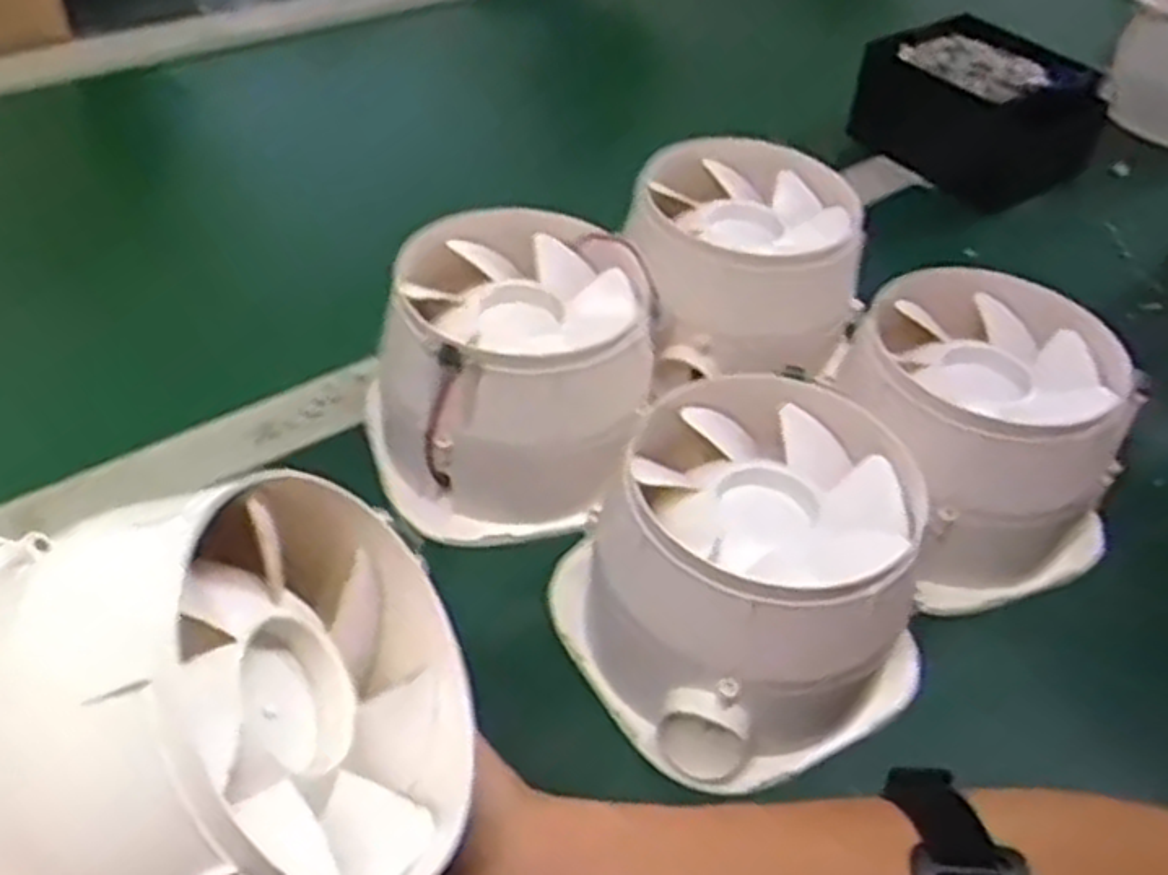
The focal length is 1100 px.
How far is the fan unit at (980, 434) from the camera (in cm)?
53.4
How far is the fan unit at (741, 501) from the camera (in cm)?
45.3
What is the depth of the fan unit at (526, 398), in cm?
52.1
